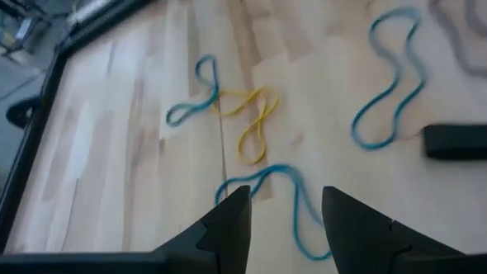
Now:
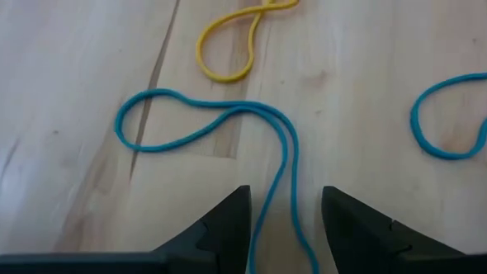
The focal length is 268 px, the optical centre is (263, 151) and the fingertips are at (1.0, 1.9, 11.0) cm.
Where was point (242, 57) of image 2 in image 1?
[259, 146]
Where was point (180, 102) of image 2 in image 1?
[240, 181]
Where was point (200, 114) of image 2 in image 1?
[251, 182]
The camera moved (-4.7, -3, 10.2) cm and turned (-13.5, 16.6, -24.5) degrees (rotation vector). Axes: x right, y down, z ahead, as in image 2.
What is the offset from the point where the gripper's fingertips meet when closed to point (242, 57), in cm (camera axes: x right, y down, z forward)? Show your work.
In image 1: (259, 146)
Lens distortion: small
Without the rotation = (259, 146) rotated by (13.5, -16.6, 24.5) degrees = (196, 62)
Parallax in x = 196 - 242 = -46 px
Pixels from centre = 196 - 263 = -67 px
Depth = (focal length * move right - pixels from centre * move ahead) / parallax = (268 * (-4.7) - (-67) * 10.2) / (-46) = (-1259.6 - (-683.4)) / (-46) = -576.2 / (-46) = 12.5 cm
Right of the camera = (x - centre x) * depth / focal length = (242 - 263) * 12.5 / 268 = -1.0 cm
Down from the camera = (y - centre y) * depth / focal length = (57 - 151) * 12.5 / 268 = -4.4 cm
Offset = (right, down, depth) - fingertips = (-1.0, -4.4, 12.5) - (1.0, 1.9, 11.0) = (-2.0, -6.3, 1.5) cm
Would the fingertips close on that exact spot? no
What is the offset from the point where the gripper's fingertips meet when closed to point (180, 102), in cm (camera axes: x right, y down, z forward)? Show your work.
In image 1: (240, 181)
Lens distortion: small
Without the rotation = (240, 181) rotated by (13.5, -16.6, 24.5) degrees = (162, 88)
Parallax in x = 162 - 180 = -18 px
Pixels from centre = 162 - 263 = -101 px
Depth = (focal length * move right - pixels from centre * move ahead) / parallax = (268 * (-4.7) - (-101) * 10.2) / (-18) = (-1259.6 - (-1030.2)) / (-18) = -229.4 / (-18) = 12.7 cm
Right of the camera = (x - centre x) * depth / focal length = (180 - 263) * 12.7 / 268 = -3.9 cm
Down from the camera = (y - centre y) * depth / focal length = (102 - 151) * 12.7 / 268 = -2.3 cm
Offset = (right, down, depth) - fingertips = (-3.9, -2.3, 12.7) - (1.0, 1.9, 11.0) = (-4.9, -4.2, 1.7) cm
Would the fingertips close on that exact spot? no
